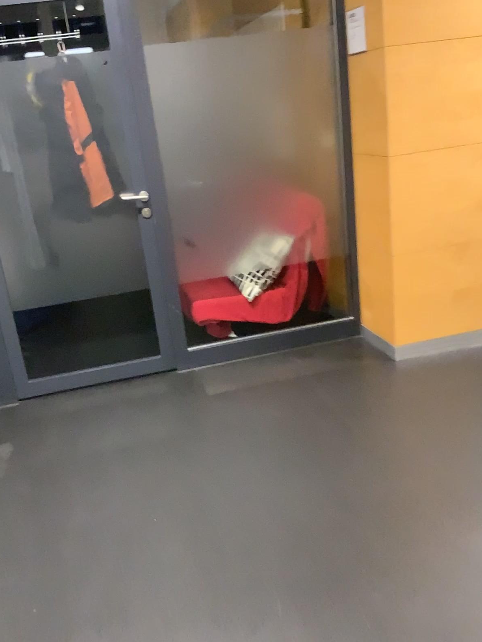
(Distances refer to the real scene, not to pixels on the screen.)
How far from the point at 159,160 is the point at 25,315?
115 cm

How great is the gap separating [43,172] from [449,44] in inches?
82.3

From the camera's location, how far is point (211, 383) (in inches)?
139

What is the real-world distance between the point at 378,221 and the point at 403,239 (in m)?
0.18

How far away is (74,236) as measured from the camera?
3.45 m

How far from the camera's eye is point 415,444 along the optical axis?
2703 mm

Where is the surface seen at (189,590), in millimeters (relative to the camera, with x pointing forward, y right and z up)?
(2016, -158, -836)

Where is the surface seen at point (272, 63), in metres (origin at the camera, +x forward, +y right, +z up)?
(3.44, 0.16, 1.36)

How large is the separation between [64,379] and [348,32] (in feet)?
7.88

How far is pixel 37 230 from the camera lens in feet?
11.1

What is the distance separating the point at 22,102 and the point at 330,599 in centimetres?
267

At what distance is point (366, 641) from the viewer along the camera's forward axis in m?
1.75

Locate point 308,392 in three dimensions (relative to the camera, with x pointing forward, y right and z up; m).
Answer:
(3.29, 0.34, -0.36)

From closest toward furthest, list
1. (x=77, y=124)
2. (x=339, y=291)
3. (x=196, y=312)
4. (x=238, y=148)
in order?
1. (x=77, y=124)
2. (x=238, y=148)
3. (x=196, y=312)
4. (x=339, y=291)

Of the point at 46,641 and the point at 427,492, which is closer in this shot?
the point at 46,641

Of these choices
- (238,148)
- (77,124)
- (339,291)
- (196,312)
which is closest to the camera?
(77,124)

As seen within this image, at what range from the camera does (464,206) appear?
3.40 metres

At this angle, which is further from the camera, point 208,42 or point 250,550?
point 208,42

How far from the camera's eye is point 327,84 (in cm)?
354

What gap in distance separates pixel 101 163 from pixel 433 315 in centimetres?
195

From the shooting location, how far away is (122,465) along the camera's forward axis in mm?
2805

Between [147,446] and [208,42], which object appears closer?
[147,446]

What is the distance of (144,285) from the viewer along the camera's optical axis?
12.0 feet
